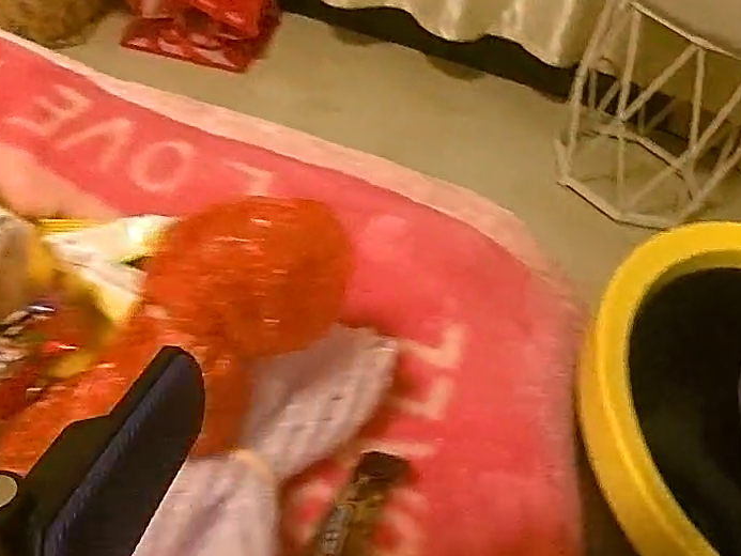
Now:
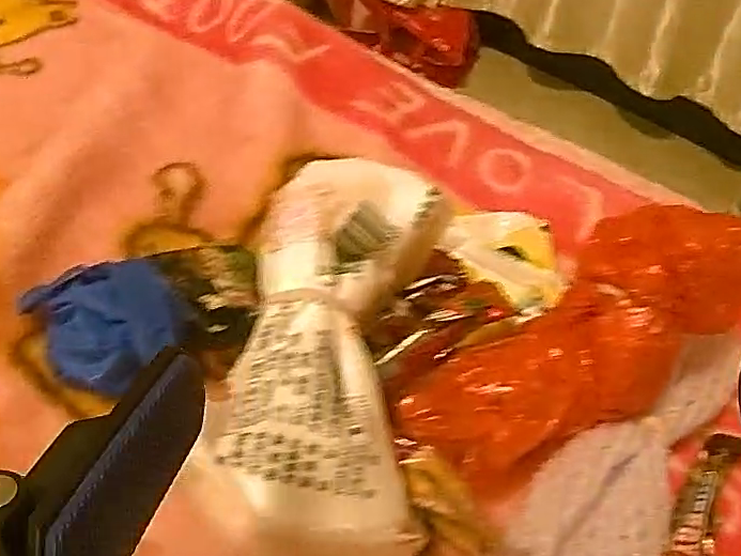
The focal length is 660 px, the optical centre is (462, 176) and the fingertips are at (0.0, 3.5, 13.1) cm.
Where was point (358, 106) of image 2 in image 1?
[14, 122]
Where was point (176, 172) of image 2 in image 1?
out of view
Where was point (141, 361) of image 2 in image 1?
out of view
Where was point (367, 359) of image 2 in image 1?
out of view
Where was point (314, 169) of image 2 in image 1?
out of view
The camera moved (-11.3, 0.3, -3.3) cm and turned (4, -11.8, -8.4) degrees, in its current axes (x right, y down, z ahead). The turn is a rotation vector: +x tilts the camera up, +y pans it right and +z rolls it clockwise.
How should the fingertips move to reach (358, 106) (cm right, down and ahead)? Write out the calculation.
Same point in image 1: (14, 122)
Lens distortion: too large to triangulate
Depth ≈ 37.6 cm
Right of the camera = (x − centre x) × depth / focal length = (358 − 462) × 37.6 / 660 = -5.9 cm
Down from the camera = (y − centre y) × depth / focal length = (106 − 176) × 37.6 / 660 = -4.0 cm
Offset = (right, down, depth) − fingertips = (-5.9, -4.0, 37.6) − (0.0, 3.5, 13.1) = (-5.9, -7.5, 24.5) cm
If I closed now, would that point be between the fingertips? no
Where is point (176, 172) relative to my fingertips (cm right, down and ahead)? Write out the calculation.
Same point in image 1: out of view, so can't triangulate
Depth ≈ 30.6 cm
Right of the camera ≈ -14.2 cm
Down from the camera ≈ -0.2 cm
Offset = (right, down, depth) − fingertips = (-14.2, -0.2, 30.6) − (0.0, 3.5, 13.1) = (-14.2, -3.7, 17.5) cm
If I closed now, would that point be between the fingertips? no
